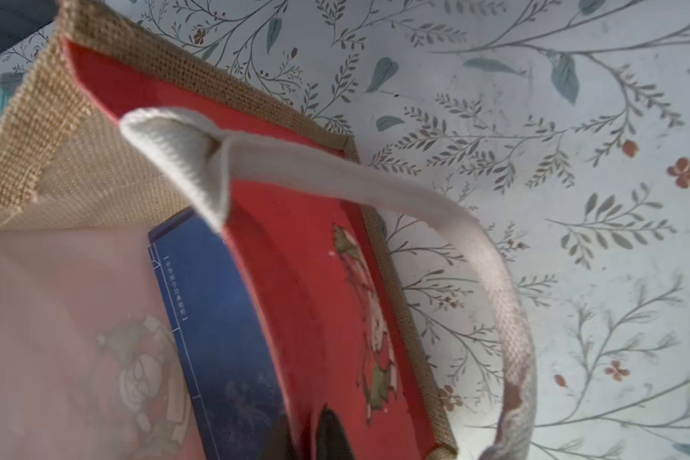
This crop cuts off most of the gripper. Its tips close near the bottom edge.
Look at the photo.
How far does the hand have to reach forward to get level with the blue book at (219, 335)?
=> 140 mm.
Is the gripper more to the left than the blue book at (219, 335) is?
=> No.
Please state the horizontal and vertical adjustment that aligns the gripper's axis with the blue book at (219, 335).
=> 65 mm to the left, 95 mm down.
